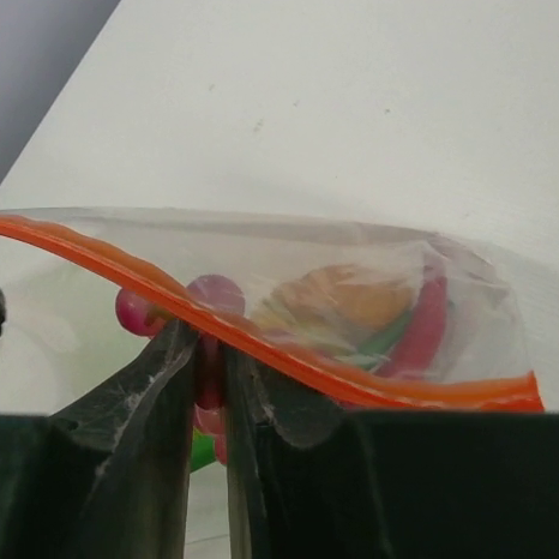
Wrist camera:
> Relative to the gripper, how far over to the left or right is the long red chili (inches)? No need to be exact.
right: 5
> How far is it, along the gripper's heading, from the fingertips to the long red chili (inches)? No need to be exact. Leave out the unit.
3
